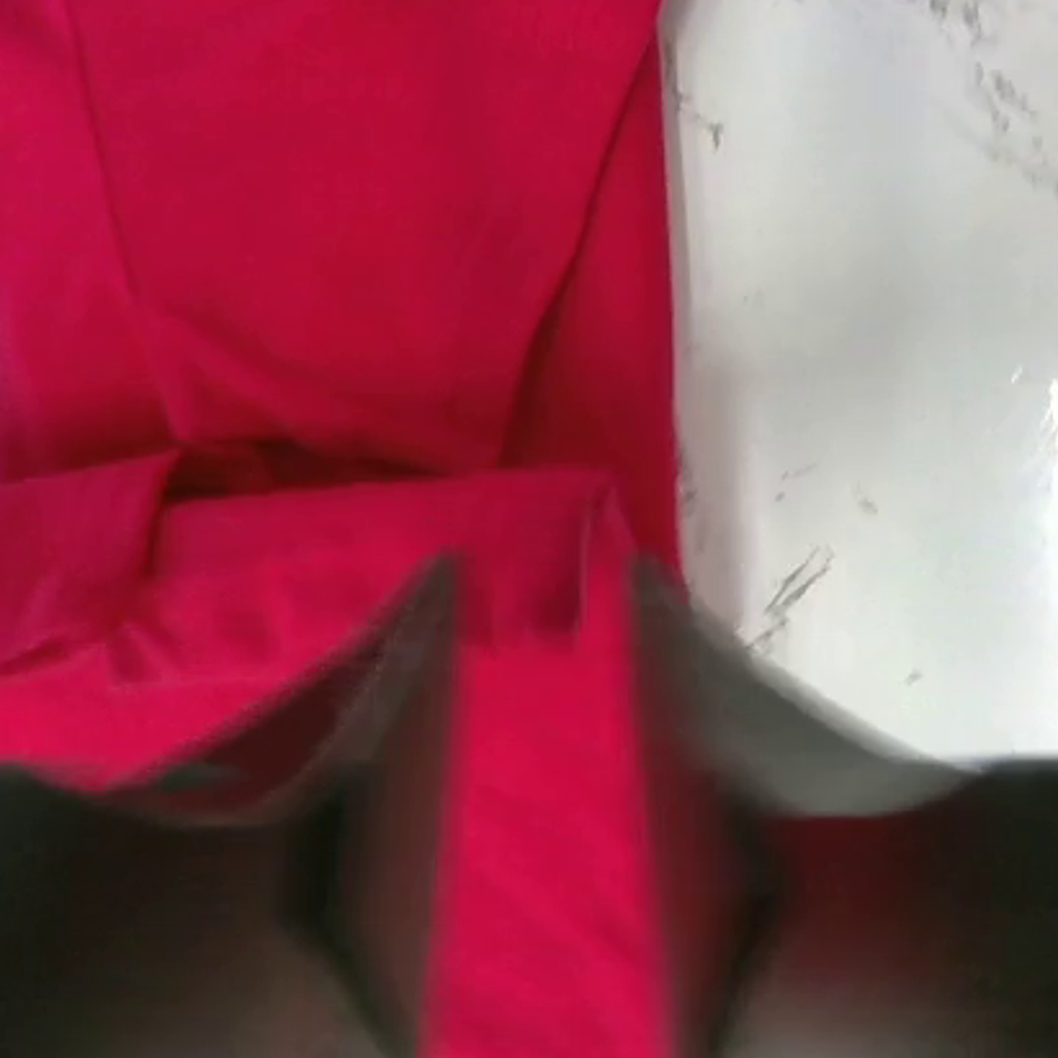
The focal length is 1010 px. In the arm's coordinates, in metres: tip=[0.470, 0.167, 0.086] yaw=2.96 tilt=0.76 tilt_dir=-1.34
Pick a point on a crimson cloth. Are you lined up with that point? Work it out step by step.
Crimson cloth: pixel (269, 117)
Going straight down, the gripper lands at: (622, 516)
Gap right in the picture ≈ -0.081 m
Gap up in the picture ≈ 0.078 m
Picture right, in the arm's axes = (cos(yaw), sin(yaw)) = (cos(2.96), sin(2.96)) = (-0.984, 0.181)
Picture up, in the arm's axes = (-sin(yaw), cos(yaw)) = (-0.181, -0.984)
Move = gap right · picture right + gap up · picture up = -0.081 · (-0.984, 0.181) + 0.078 · (-0.181, -0.984) = (0.066, -0.091) m
Goal = tip + move = (0.470, 0.167) + (0.066, -0.091) = (0.536, 0.076) m
Distance to move = √(0.066² + (-0.091)²) = 0.112 m
Lined up (within 0.02 m)? 0.112 ≥ 0.02, so no
